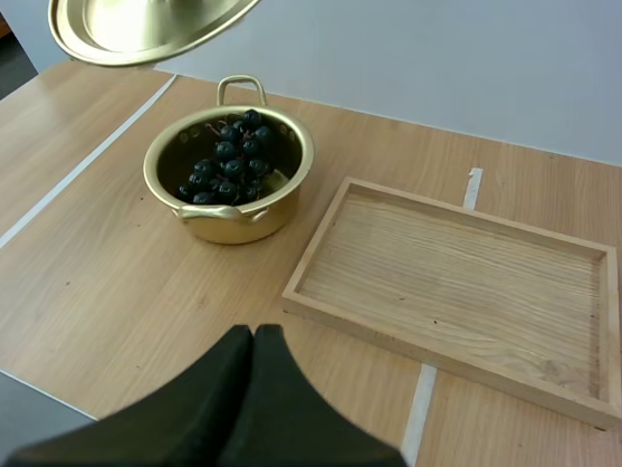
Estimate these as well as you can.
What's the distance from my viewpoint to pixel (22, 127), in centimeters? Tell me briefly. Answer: The distance between the lens and pixel (22, 127) is 58 centimeters.
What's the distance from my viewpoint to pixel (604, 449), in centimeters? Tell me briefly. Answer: The distance between the lens and pixel (604, 449) is 31 centimeters.
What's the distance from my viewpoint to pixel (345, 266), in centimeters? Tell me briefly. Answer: The distance between the lens and pixel (345, 266) is 41 centimeters.
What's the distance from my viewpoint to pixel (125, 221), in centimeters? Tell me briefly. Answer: The distance between the lens and pixel (125, 221) is 46 centimeters.
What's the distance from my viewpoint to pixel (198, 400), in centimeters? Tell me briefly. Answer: The distance between the lens and pixel (198, 400) is 7 centimeters.
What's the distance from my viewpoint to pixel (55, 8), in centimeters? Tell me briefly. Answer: The distance between the lens and pixel (55, 8) is 28 centimeters.
